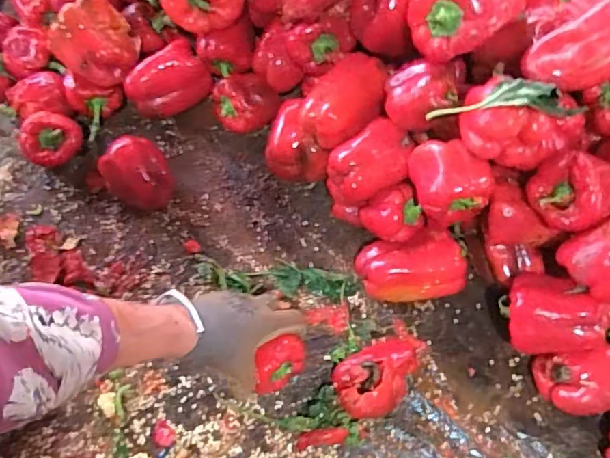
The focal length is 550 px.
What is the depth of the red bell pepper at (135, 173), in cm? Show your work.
Edges: (98, 173), (171, 173)
Physical span ≈ 9.3 cm
Span in the image = 171 - 98 = 73 px
Distance from the camera = focal length * physical span / span in the image = 550 * 9.3 / 73 = 70.1 cm
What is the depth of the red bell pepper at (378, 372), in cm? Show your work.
Edges: (333, 369), (415, 369)
Physical span ≈ 9.3 cm
Span in the image = 415 - 333 = 82 px
Distance from the camera = focal length * physical span / span in the image = 550 * 9.3 / 82 = 62.4 cm
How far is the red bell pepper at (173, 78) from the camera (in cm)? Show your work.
Edges: (133, 106), (202, 62)
Physical span ≈ 11.0 cm
Span in the image = sqrt((202 - 133)^2 + (106 - 62)^2) = 82 px
Distance from the camera = focal length * physical span / span in the image = 550 * 11.0 / 82 = 73.8 cm
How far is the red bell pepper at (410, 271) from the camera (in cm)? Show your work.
Edges: (358, 278), (465, 256)
Physical span ≈ 12.9 cm
Span in the image = sqrt((465 - 358)^2 + (278 - 256)^2) = 109 px
Distance from the camera = focal length * physical span / span in the image = 550 * 12.9 / 109 = 65.1 cm
